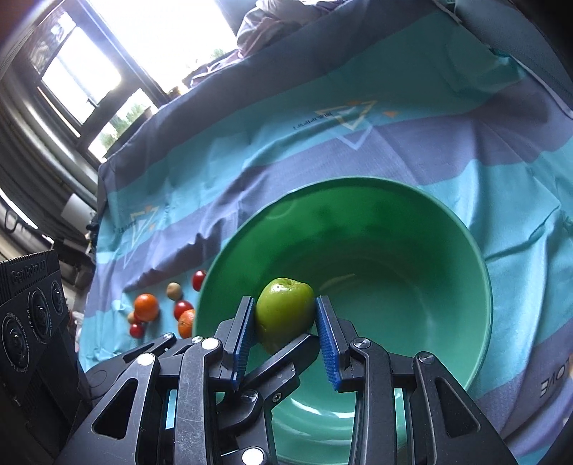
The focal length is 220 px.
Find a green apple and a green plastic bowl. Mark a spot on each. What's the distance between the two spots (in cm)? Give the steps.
Green apple: pixel (285, 310), depth ≈ 10.7 cm
Green plastic bowl: pixel (396, 264), depth ≈ 18.3 cm
Gap in the image plane ≈ 10.3 cm
Depth gap = 18.3 − 10.7 = 7.6 cm
Straight-line distance = √(gap in the image plane² + depth gap²) = √(10.3² + 7.6²) = 12.8 cm
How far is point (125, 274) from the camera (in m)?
0.44
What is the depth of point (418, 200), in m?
0.14
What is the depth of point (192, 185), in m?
0.48
